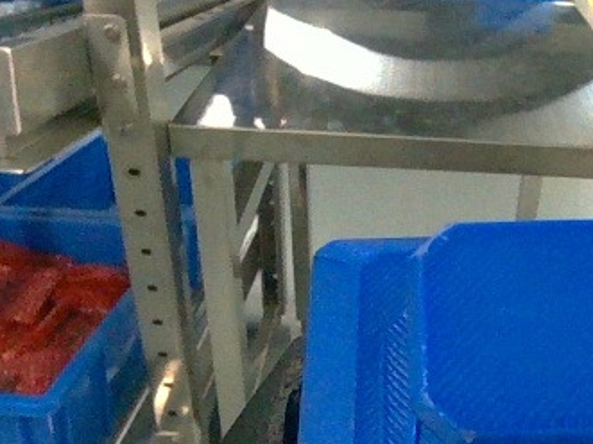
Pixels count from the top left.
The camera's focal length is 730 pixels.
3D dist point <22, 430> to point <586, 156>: 66.6 centimetres
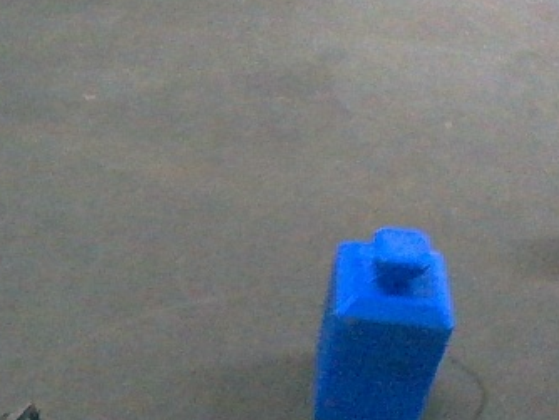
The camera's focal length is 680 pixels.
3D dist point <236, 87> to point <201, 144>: 10.3 centimetres
